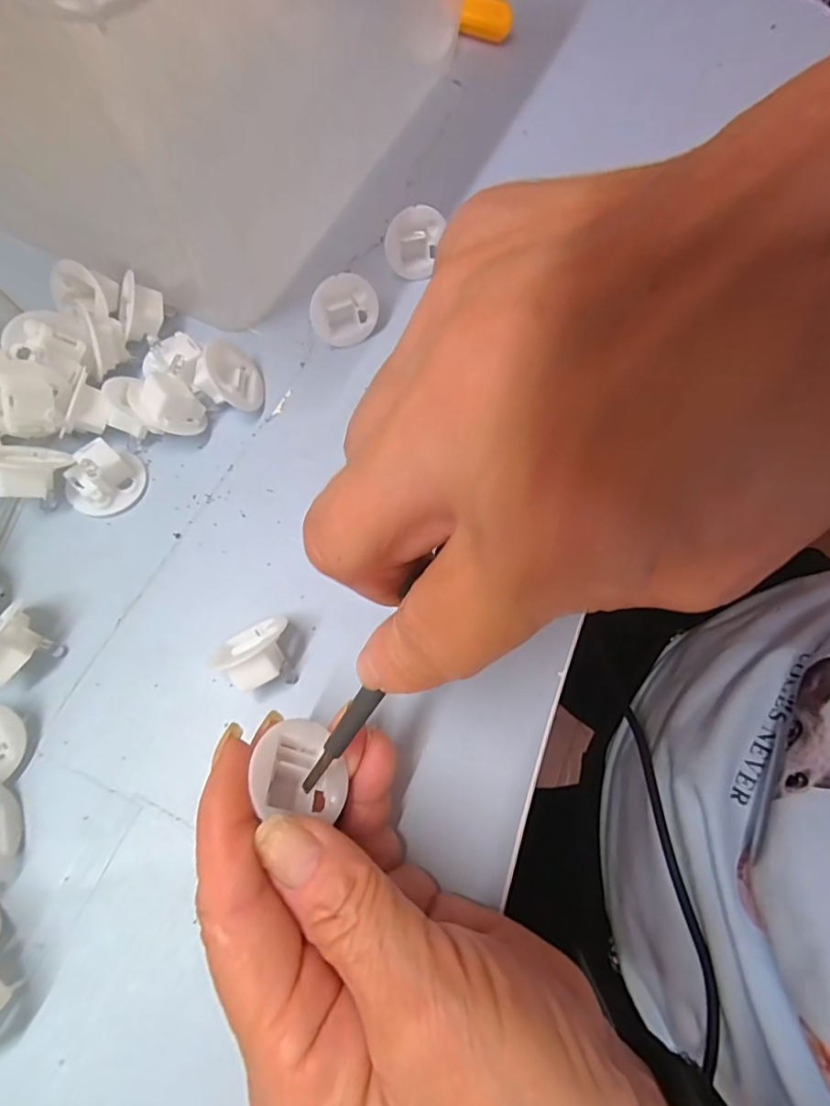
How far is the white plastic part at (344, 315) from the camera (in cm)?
25.7
